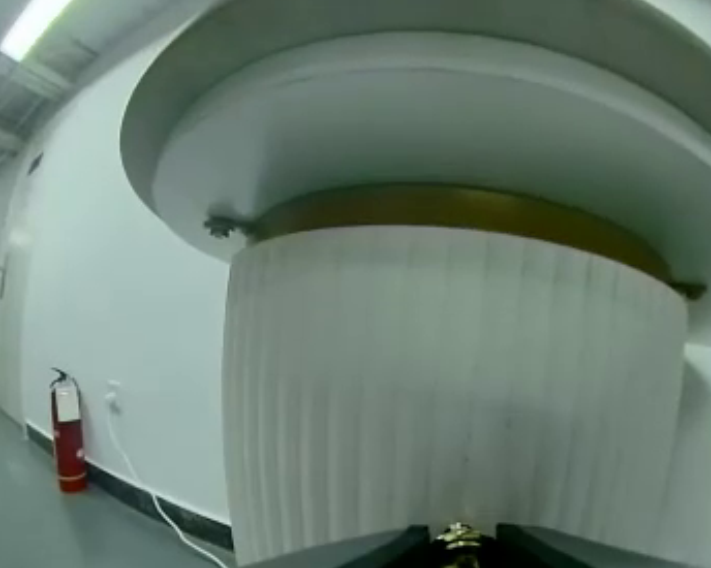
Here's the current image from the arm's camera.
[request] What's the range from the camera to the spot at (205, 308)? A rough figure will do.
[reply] Roughly 95cm from the viewpoint.
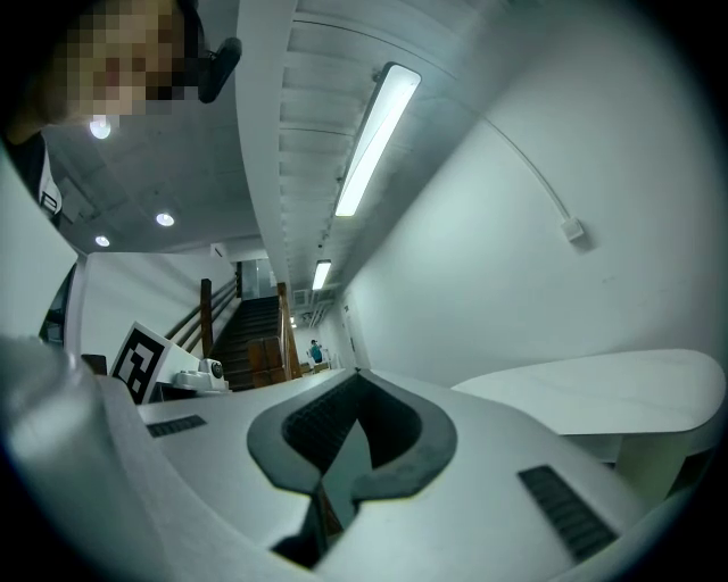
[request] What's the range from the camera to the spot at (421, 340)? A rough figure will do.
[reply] Roughly 161cm from the viewpoint.
